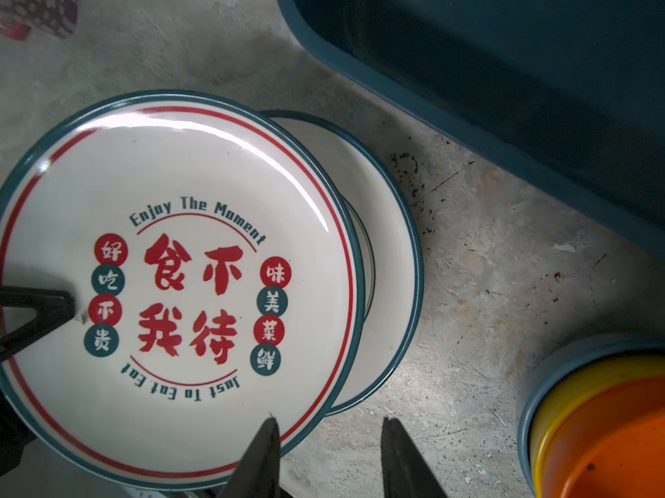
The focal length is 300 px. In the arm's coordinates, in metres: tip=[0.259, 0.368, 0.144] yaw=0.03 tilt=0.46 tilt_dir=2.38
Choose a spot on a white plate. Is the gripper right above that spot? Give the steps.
White plate: at (167, 208)
Going straight down, the gripper lands at: (381, 320)
Gap right in the image ≈ -0.116 m
Gap up in the image ≈ 0.068 m
Image right, in the arm's axes = (cos(yaw), sin(yaw)) = (cos(0.03), sin(0.03)) = (1.000, 0.030)
Image up, in the arm's axes = (-sin(yaw), cos(yaw)) = (-0.030, 1.000)
Move = gap right × image right + gap up × image up = -0.116 × (1.000, 0.030) + 0.068 × (-0.030, 1.000) = (-0.118, 0.065) m
New position = tip + move = (0.259, 0.368) + (-0.118, 0.065) = (0.141, 0.433) m
Distance to move = √((-0.118)² + 0.065²) = 0.135 m
Lined up (within 0.02 m)? 0.135 ≥ 0.02, so no
